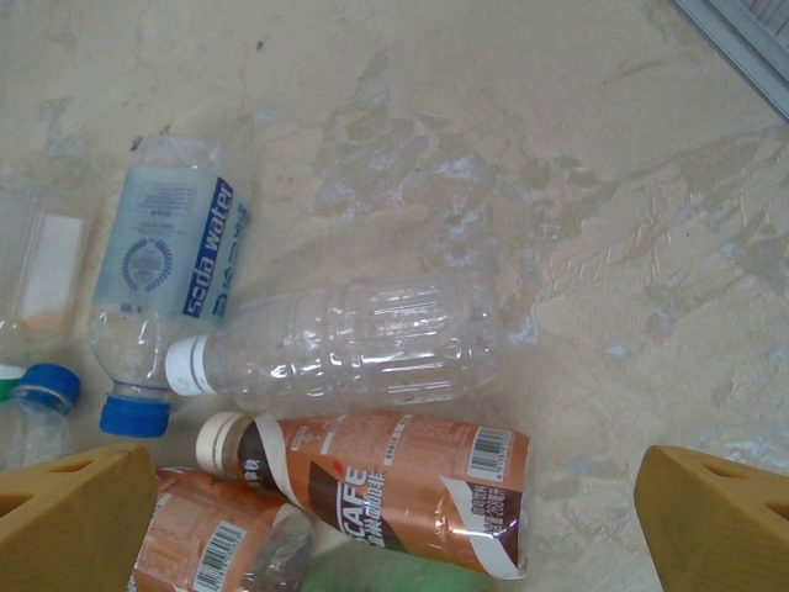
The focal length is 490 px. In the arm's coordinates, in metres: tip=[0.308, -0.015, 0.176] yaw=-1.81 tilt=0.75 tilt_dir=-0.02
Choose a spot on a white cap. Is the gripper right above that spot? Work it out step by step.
White cap: pixel (185, 366)
Where the gripper would land: (449, 444)
Gap right in the image ≈ -0.130 m
Gap up in the image ≈ 0.033 m
Image right, in the arm's axes = (cos(yaw), sin(yaw)) = (cos(-1.81), sin(-1.81)) = (-0.237, -0.972)
Image up, in the arm's axes = (-sin(yaw), cos(yaw)) = (0.972, -0.237)
Move = gap right × image right + gap up × image up = -0.130 × (-0.237, -0.972) + 0.033 × (0.972, -0.237) = (0.063, 0.119) m
New position = tip + move = (0.308, -0.015) + (0.063, 0.119) = (0.371, 0.104) m
Length of the move = √(0.063² + 0.119²) = 0.135 m
Lined up (within 0.02 m)? 0.135 ≥ 0.02, so no
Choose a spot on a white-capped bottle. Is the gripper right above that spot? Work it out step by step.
White-capped bottle: pixel (371, 344)
Where the gripper would land: (449, 444)
Gap right in the image ≈ -0.032 m
Gap up in the image ≈ 0.041 m
Image right, in the arm's axes = (cos(yaw), sin(yaw)) = (cos(-1.81), sin(-1.81)) = (-0.237, -0.972)
Image up, in the arm's axes = (-sin(yaw), cos(yaw)) = (0.972, -0.237)
Move = gap right × image right + gap up × image up = -0.032 × (-0.237, -0.972) + 0.041 × (0.972, -0.237) = (0.047, 0.021) m
New position = tip + move = (0.308, -0.015) + (0.047, 0.021) = (0.355, 0.006) m
Length of the move = √(0.047² + 0.021²) = 0.051 m
Lined up (within 0.02 m)? 0.051 ≥ 0.02, so no
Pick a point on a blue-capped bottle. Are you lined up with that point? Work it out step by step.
Blue-capped bottle: pixel (165, 278)
Where the gripper would land: (449, 444)
Gap right in the image ≈ -0.140 m
Gap up in the image ≈ 0.077 m
Image right, in the arm's axes = (cos(yaw), sin(yaw)) = (cos(-1.81), sin(-1.81)) = (-0.237, -0.972)
Image up, in the arm's axes = (-sin(yaw), cos(yaw)) = (0.972, -0.237)
Move = gap right × image right + gap up × image up = -0.140 × (-0.237, -0.972) + 0.077 × (0.972, -0.237) = (0.108, 0.118) m
New position = tip + move = (0.308, -0.015) + (0.108, 0.118) = (0.416, 0.103) m
Length of the move = √(0.108² + 0.118²) = 0.160 m
Lined up (within 0.02 m)? 0.160 ≥ 0.02, so no
